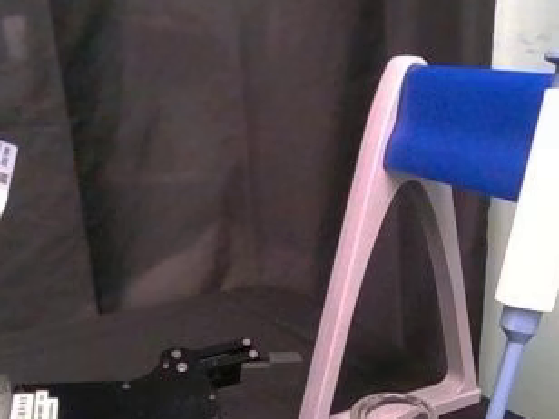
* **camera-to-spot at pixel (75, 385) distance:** 345 millimetres
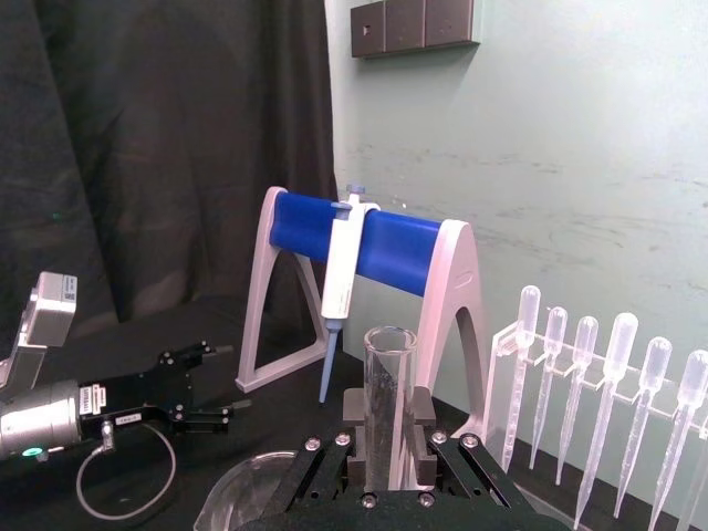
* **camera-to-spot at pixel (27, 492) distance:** 447 millimetres
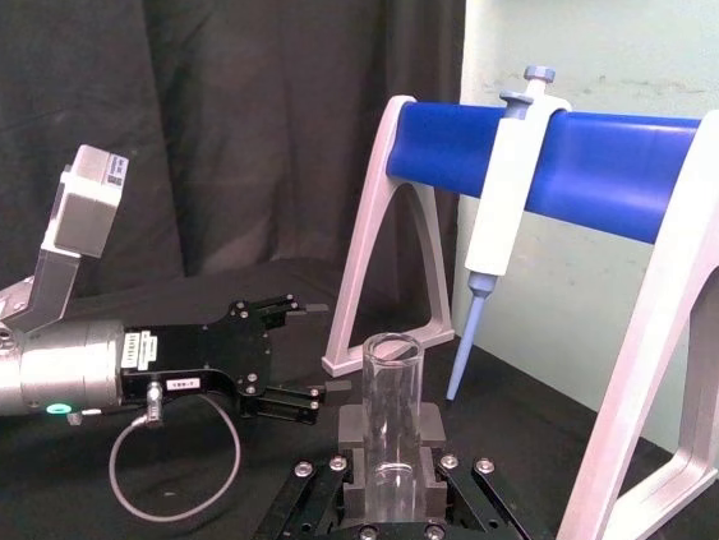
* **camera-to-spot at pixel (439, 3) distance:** 794 millimetres
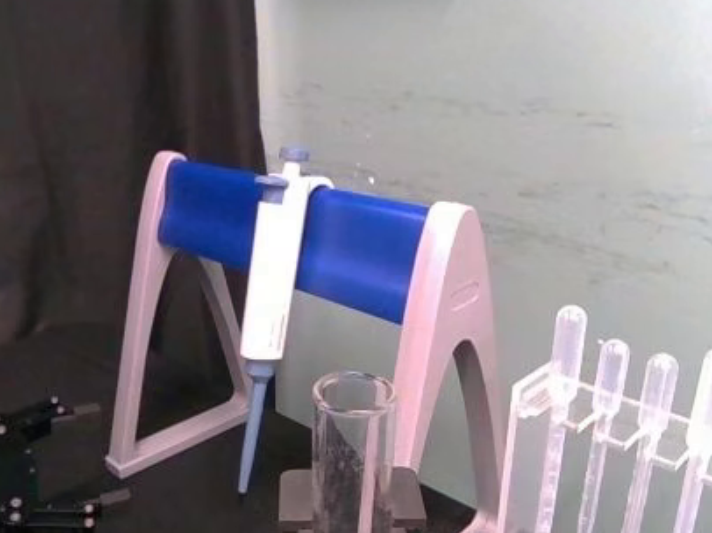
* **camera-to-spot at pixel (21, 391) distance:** 712 millimetres
